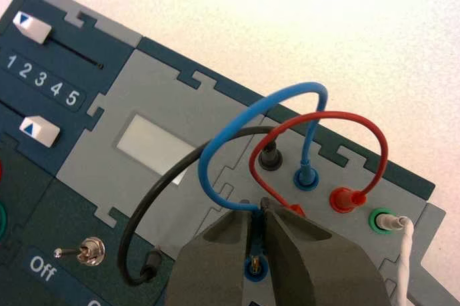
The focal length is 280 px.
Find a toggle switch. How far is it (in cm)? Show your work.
Pixel: (88, 252)
Edges: (55, 251), (105, 251)
Size in the image = 105 - 55 = 50 px
Real size ≈ 2.7 cm
Distance from the camera = focal length * real size / size in the image = 280 * 2.7 / 50 = 15.1 cm
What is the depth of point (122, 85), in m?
0.184
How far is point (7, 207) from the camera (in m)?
0.183
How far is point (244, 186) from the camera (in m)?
0.163
